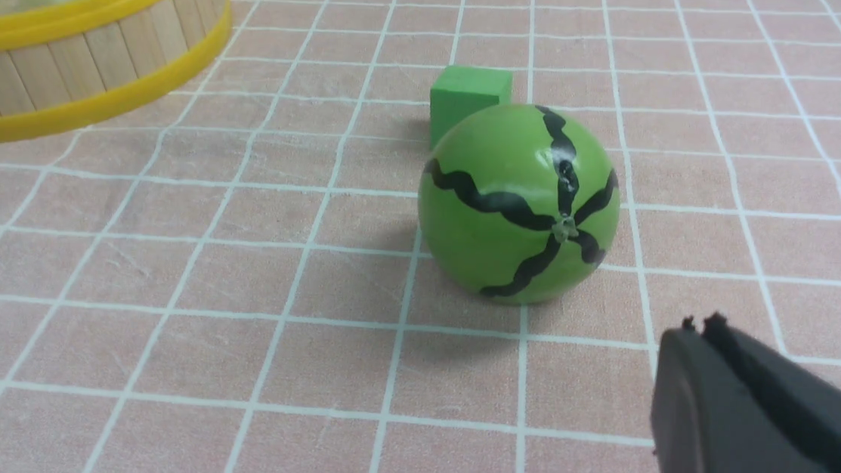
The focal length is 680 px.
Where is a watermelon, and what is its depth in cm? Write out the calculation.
Location: (517, 184)
Endpoints: (419, 197), (619, 210)
Span in the image = sqrt((619 - 419)**2 + (210 - 197)**2) = 200 px
True span ~ 7.5 cm
Distance = focal length * true span / span in the image = 680 * 7.5 / 200 = 25.5 cm
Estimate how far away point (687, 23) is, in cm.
45.7
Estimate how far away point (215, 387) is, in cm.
25.8
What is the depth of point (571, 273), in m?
0.251
